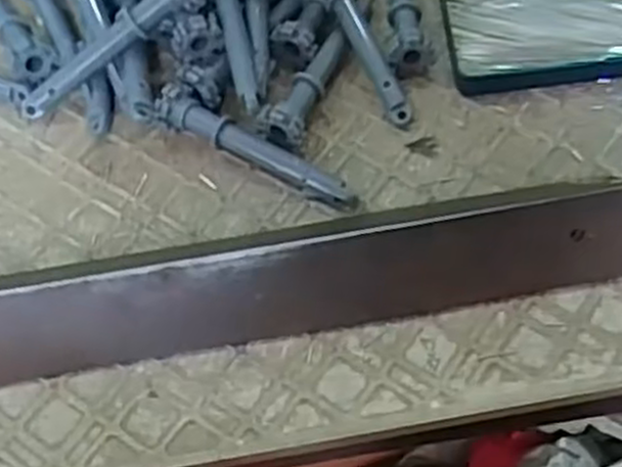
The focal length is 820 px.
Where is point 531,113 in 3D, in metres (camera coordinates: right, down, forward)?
(0.097, -0.052, 0.358)

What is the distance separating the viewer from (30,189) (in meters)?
0.368

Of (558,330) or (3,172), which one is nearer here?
(558,330)

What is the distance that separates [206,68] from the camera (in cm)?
37.0

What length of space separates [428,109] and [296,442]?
16.1 centimetres

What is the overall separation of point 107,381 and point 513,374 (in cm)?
15.3

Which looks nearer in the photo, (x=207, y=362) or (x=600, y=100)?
(x=207, y=362)

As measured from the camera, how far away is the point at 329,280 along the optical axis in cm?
31.1

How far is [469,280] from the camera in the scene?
30.9 cm

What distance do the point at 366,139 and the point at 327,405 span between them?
123mm

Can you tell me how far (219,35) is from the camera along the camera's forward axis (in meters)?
0.372

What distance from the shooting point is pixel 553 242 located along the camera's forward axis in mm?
306

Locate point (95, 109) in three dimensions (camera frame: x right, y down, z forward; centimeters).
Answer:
(-9.4, -5.4, 37.8)

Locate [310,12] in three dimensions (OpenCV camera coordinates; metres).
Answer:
(0.000, -0.101, 0.389)

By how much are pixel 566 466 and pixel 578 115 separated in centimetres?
65.3

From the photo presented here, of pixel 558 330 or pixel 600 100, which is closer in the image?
pixel 558 330

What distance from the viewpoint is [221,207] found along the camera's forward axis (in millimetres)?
351

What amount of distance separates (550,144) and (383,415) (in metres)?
0.141

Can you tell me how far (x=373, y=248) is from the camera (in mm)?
307

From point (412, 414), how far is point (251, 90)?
0.154 metres

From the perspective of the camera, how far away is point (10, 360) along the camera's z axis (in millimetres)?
317
